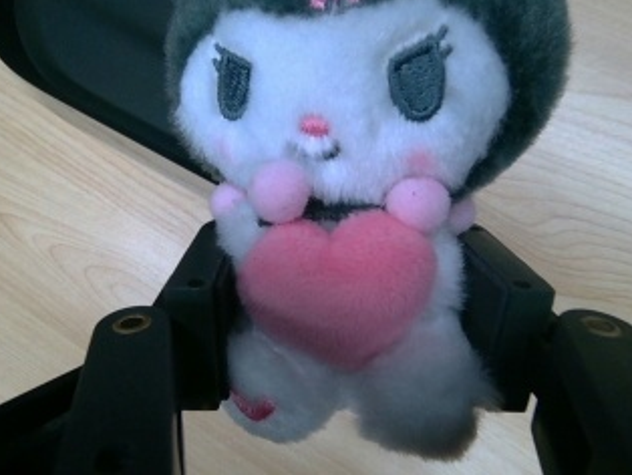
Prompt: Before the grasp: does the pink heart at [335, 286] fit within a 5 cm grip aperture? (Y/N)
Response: Y

